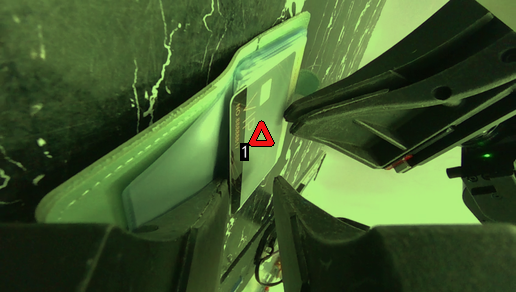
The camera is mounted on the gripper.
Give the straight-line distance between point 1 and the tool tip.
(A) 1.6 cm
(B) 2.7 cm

(B)

